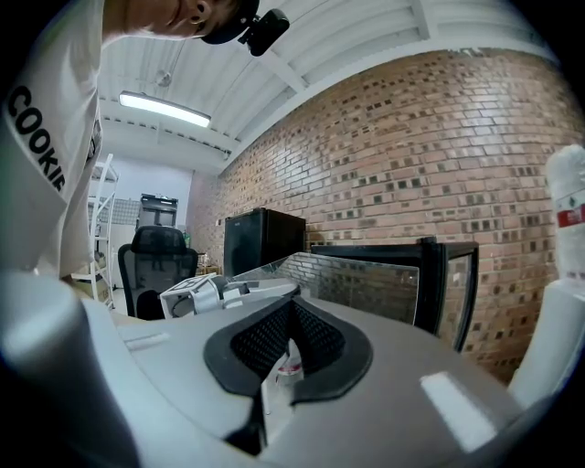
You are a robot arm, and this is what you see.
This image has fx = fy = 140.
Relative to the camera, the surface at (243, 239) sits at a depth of 695 millimeters.
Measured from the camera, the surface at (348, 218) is 755 millimeters away.
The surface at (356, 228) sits 718 millimeters from the camera.
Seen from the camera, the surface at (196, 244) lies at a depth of 3708 millimeters.
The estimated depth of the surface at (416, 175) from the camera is 519 millimeters.
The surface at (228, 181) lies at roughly 2138 millimeters from the camera.
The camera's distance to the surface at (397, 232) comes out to 577 millimeters.
